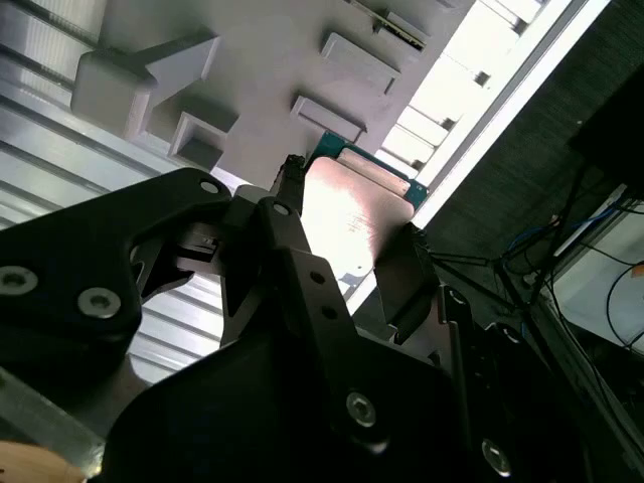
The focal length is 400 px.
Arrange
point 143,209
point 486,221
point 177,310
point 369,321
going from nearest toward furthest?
point 143,209 < point 177,310 < point 486,221 < point 369,321

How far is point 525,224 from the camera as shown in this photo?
131.0 centimetres

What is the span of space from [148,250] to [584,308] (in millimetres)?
1558

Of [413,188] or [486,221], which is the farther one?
[486,221]

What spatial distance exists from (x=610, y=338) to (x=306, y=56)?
159.3 cm

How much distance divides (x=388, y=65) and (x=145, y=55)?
162mm

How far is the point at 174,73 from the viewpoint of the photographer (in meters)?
0.223

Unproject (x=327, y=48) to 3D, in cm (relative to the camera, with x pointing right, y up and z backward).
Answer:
(0.5, 13.0, -27.1)

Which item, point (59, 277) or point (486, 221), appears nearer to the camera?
point (59, 277)

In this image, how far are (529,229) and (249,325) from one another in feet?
4.655

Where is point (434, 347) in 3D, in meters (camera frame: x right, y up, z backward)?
(0.029, -0.027, -0.100)

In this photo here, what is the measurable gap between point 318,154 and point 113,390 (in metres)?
0.096

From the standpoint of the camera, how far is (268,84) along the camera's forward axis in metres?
0.295

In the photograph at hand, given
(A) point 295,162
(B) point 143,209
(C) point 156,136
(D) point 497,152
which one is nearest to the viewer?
(B) point 143,209

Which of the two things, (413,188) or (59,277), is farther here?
(413,188)

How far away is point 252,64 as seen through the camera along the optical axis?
288 mm

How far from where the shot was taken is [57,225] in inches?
2.84

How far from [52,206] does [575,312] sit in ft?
4.906

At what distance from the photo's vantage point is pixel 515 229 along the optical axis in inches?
52.01

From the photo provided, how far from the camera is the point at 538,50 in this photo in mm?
282

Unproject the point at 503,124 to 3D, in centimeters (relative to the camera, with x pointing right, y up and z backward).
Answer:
(14.4, 9.1, -31.2)

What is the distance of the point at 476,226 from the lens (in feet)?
4.339

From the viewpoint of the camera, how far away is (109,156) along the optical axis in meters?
0.337
